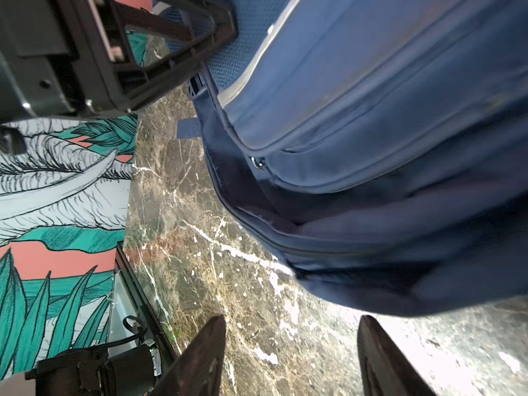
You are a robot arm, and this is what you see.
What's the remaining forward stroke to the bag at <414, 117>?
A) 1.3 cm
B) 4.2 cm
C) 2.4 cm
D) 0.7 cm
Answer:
B)
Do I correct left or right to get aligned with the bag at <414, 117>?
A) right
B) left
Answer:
A)
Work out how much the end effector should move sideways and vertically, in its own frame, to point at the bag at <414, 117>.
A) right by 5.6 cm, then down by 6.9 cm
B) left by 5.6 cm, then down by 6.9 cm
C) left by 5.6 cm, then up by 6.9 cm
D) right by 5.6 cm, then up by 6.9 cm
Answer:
D)
